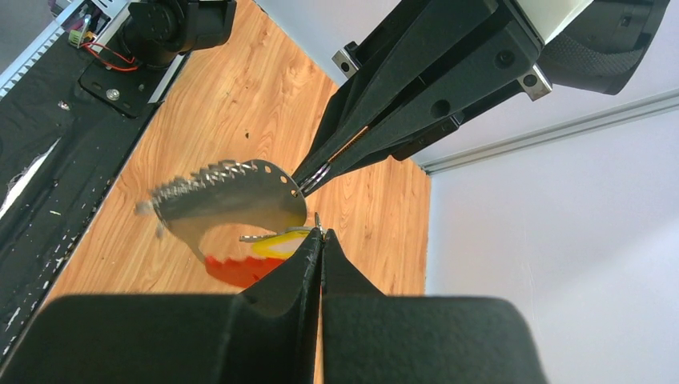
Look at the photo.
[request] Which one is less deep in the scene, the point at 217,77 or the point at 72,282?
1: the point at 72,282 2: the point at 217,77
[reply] 1
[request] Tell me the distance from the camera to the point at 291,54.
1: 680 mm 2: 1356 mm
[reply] 1
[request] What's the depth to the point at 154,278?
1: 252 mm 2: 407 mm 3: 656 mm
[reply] 2
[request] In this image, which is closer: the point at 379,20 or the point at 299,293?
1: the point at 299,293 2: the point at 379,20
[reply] 1
